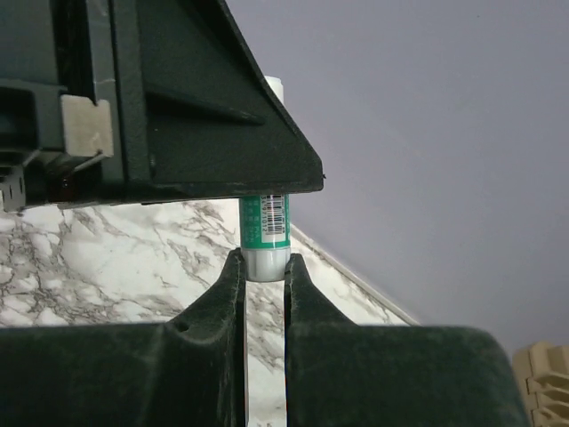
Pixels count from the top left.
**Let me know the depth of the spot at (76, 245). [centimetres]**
About 43.2 cm.

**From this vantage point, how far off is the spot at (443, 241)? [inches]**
Its depth is about 22.0 in.

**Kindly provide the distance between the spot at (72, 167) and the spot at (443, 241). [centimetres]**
Looks like 57.3 cm.

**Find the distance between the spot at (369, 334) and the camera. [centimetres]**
I'd say 3.4 cm.

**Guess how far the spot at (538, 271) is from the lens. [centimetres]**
It's roughly 52.4 cm from the lens.

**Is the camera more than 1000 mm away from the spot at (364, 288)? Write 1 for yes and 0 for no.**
0

